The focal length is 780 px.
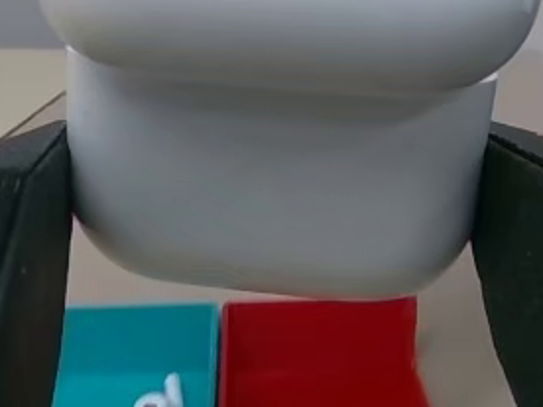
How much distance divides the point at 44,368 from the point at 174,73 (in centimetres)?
3.4

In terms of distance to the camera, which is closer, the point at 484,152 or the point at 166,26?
the point at 166,26

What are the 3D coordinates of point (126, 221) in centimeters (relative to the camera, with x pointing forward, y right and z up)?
(9.4, -1.8, -0.2)

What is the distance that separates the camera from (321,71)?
0.249 ft

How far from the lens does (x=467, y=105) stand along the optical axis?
8.7 cm

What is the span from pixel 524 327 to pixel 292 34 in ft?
0.131

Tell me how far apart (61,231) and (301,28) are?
40 millimetres

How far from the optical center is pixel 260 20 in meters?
0.073

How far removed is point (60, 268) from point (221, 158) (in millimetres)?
24

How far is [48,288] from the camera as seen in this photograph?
8.5 centimetres

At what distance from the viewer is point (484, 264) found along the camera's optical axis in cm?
9.7

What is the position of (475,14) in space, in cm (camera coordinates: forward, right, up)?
(7.3, 1.9, 1.8)

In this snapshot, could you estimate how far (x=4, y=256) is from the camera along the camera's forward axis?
68 millimetres

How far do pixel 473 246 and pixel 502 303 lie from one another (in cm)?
1.0

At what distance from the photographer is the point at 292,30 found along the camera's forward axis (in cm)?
7.3

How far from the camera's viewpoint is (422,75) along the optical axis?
0.249ft

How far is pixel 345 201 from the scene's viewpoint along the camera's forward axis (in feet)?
0.298

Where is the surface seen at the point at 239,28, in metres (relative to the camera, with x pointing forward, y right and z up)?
(0.073, -0.003, 0.017)

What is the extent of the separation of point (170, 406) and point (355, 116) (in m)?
0.205
